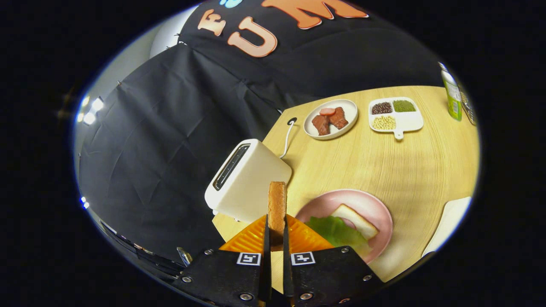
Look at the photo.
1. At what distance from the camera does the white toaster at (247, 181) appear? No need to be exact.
30 centimeters
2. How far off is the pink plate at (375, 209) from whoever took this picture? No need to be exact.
18 centimeters
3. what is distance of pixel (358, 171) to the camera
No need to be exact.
27 centimeters
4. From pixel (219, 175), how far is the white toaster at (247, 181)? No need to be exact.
8 centimeters
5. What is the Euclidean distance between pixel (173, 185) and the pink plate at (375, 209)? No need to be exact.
98 centimeters
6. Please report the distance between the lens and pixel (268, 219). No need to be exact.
12 centimeters
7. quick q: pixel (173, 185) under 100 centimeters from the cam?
Yes
